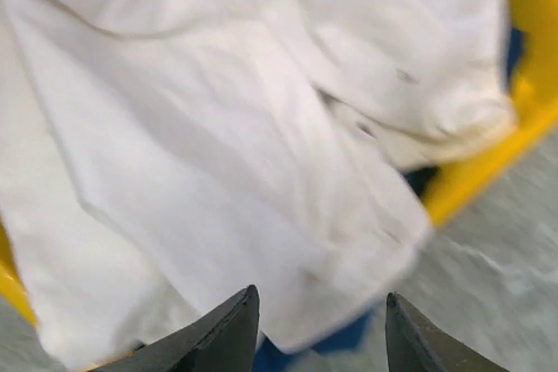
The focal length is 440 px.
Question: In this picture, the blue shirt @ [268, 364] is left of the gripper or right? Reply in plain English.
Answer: It's left for the blue shirt @ [268, 364].

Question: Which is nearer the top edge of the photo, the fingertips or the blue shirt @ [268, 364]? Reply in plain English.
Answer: The fingertips are nearer the top of the photo than the blue shirt @ [268, 364].

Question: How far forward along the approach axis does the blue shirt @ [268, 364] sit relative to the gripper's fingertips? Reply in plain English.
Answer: 2.1 cm.

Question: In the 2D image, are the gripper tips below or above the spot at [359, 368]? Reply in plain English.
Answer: In the 2D image, the gripper tips are above the spot at [359, 368].

